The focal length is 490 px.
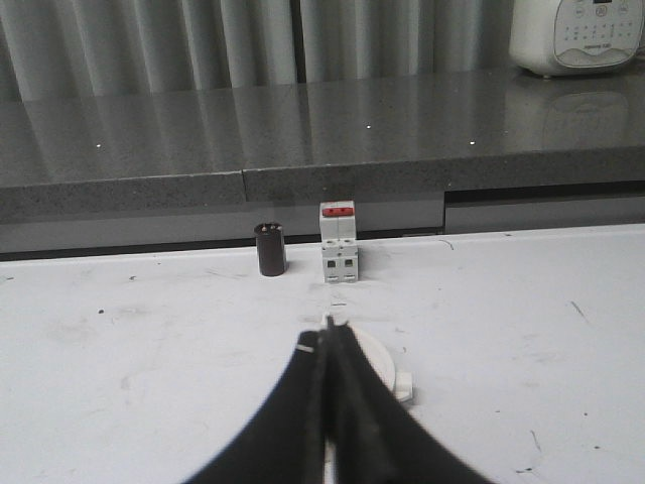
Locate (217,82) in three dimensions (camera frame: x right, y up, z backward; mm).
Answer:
(-218, 315, -1060)

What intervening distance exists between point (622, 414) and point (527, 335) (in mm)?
93

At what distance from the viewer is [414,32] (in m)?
1.082

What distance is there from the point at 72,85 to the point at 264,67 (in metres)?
0.404

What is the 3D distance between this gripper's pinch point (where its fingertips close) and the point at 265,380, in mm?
282

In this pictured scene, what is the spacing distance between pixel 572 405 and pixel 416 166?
0.941ft

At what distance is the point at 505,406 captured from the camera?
339 millimetres

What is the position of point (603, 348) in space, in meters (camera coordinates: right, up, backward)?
(0.218, -0.091, -0.386)

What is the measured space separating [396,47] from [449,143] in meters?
0.622

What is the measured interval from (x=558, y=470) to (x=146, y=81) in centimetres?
98.9

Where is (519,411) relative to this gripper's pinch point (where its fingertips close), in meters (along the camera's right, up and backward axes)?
(0.131, -0.089, -0.218)

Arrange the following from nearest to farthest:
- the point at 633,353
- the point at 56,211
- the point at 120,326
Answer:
the point at 633,353 → the point at 120,326 → the point at 56,211

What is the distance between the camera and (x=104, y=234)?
0.598m

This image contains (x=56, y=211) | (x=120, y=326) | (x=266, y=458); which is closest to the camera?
(x=266, y=458)

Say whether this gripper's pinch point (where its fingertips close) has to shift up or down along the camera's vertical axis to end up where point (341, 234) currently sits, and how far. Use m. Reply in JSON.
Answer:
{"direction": "up", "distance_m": 0.028}

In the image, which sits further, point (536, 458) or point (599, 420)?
point (599, 420)

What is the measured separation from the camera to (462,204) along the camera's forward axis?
0.570 m

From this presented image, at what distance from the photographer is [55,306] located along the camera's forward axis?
506 mm

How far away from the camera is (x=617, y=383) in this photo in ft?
1.150

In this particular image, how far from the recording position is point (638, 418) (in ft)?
1.055

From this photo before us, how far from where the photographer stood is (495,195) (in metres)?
0.570

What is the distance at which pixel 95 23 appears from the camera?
3.058 feet

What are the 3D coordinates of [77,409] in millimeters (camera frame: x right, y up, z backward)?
(-179, -133, -370)

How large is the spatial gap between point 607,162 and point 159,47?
81.4 centimetres

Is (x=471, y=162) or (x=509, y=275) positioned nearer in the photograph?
(x=509, y=275)

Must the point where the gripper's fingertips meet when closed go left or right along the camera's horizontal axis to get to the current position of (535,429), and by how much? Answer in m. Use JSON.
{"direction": "right", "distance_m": 0.136}
